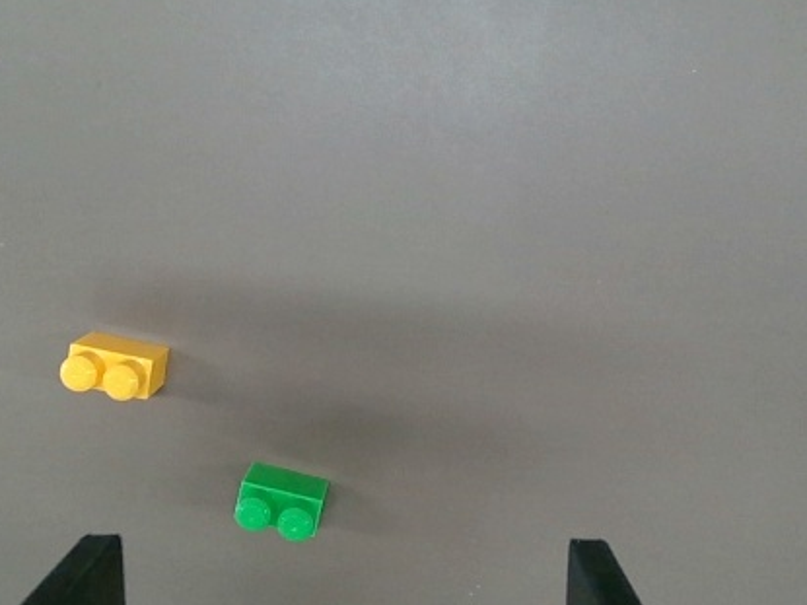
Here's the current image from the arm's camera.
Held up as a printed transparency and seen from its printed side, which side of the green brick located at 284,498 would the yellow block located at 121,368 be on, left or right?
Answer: left
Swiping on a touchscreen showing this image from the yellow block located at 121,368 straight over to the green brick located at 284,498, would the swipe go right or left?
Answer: right
